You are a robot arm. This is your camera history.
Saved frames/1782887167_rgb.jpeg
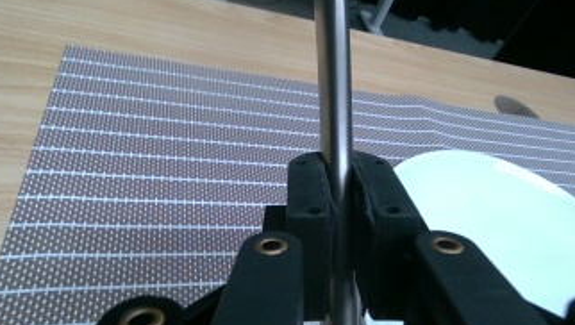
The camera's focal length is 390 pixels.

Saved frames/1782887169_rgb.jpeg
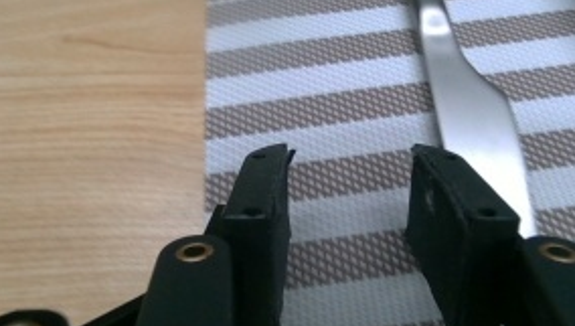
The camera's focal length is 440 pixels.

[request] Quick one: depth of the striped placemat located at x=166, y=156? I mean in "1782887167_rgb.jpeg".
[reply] 18.6 centimeters.
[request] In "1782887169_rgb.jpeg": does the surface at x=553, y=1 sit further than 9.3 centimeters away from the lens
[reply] Yes.
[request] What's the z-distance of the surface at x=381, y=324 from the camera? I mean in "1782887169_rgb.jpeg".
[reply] 9.9 centimeters.
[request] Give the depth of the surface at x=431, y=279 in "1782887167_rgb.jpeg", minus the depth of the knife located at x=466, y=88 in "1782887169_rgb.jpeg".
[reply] -6.6 centimeters.
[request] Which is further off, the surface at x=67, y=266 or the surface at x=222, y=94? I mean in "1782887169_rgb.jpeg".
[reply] The surface at x=222, y=94.
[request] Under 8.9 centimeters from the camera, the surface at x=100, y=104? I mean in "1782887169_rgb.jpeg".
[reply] No.
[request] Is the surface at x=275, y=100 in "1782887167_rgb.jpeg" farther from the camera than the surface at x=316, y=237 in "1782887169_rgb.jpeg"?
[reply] Yes.
